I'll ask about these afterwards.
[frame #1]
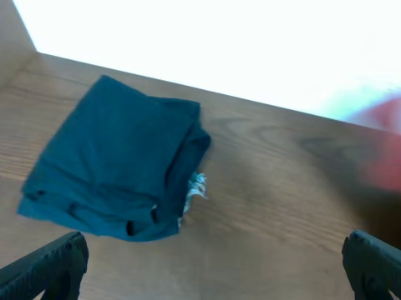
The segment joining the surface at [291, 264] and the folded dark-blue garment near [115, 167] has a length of 35.4 cm.
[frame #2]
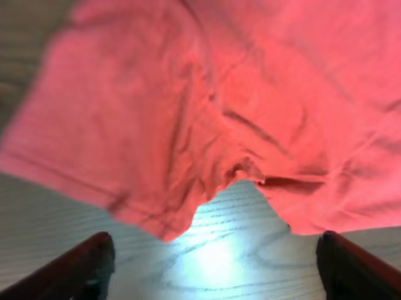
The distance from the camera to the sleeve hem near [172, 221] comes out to 27.7 cm.
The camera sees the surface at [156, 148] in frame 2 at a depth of 25.6 cm.
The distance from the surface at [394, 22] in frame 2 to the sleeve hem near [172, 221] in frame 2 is 30.5 cm.
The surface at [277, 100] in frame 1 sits 68.4 cm from the camera.
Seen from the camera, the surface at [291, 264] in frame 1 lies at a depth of 48.4 cm.
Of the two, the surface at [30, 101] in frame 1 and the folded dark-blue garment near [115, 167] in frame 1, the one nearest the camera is the folded dark-blue garment near [115, 167] in frame 1.
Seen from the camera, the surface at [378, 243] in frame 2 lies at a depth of 33.2 cm.
